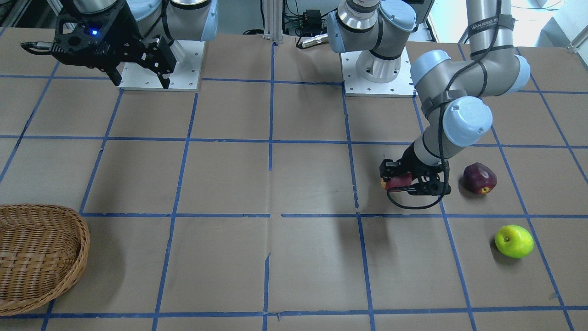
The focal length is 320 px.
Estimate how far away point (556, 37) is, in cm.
245.5
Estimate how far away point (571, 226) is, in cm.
87.3
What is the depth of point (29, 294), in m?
0.713
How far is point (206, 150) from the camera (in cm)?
94.4
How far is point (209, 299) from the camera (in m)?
0.742
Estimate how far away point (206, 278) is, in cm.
76.6
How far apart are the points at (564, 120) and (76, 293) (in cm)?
151.1
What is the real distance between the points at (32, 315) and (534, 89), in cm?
160.1
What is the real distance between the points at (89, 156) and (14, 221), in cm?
23.5
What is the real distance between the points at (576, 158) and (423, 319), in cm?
72.9
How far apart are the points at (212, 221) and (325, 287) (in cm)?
33.3
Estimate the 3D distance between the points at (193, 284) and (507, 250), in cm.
76.8
